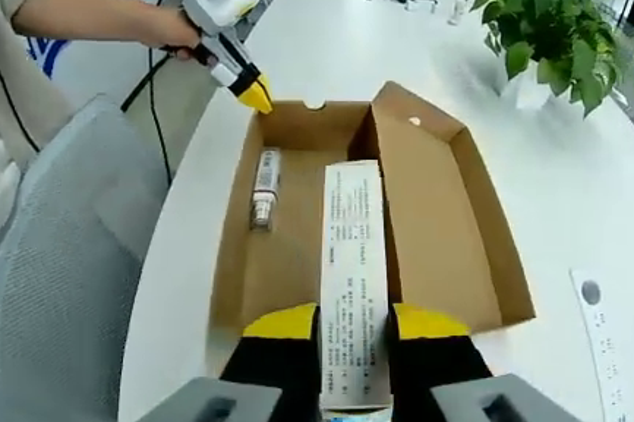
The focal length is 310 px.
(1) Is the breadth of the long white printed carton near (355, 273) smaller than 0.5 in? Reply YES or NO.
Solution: NO
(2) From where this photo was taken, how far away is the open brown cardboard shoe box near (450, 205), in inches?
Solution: 14.7 in
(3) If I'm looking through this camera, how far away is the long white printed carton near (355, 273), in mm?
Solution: 121 mm
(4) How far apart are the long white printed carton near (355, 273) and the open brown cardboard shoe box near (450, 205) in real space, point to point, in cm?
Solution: 27.8 cm
